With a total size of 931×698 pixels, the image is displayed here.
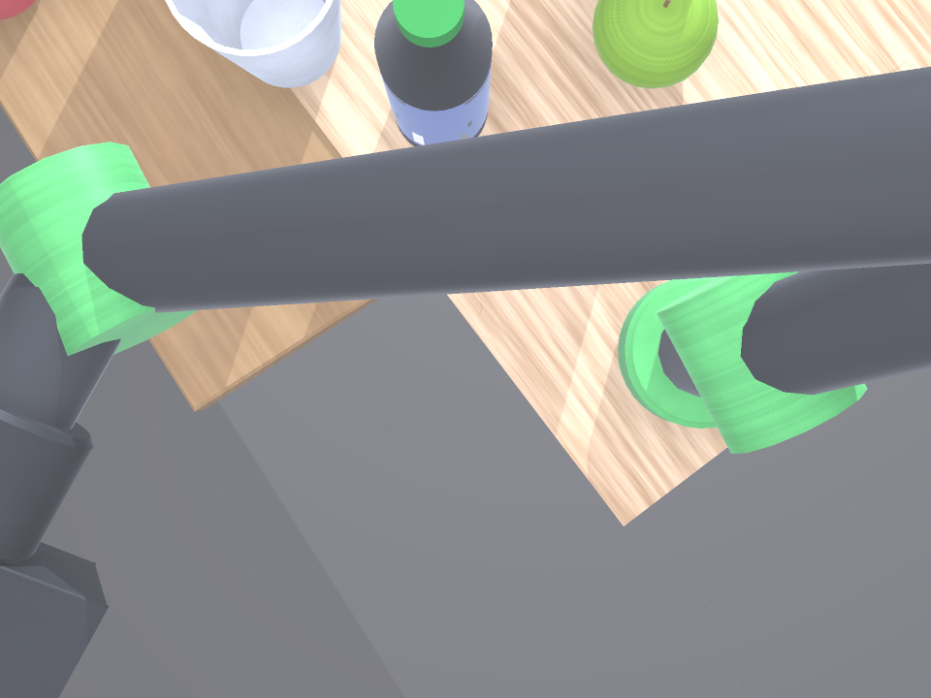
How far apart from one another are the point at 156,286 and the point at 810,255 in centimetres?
24.1

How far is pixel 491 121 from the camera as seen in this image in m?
0.60

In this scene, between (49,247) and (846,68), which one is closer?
(49,247)

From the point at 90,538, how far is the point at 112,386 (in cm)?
22.3

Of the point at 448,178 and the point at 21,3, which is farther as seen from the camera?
the point at 21,3

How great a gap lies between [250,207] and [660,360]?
28.4cm

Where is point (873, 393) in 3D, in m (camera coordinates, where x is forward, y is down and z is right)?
(1.475, 0.064, 0.591)

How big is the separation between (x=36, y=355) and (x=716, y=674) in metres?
1.28

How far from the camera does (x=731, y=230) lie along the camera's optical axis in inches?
10.74

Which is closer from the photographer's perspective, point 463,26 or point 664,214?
point 664,214

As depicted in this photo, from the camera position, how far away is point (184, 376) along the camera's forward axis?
23.90 inches

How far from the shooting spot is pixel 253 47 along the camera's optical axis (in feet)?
1.98

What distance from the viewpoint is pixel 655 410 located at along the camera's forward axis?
0.57 meters

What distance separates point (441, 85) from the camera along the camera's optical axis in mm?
470

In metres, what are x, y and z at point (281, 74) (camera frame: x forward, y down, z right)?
(0.556, -0.150, -0.101)

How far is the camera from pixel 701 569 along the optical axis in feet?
4.83

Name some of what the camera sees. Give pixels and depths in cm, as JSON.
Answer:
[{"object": "bottle", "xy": [435, 68], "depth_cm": 45.8}]

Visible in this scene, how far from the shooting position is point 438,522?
4.843ft
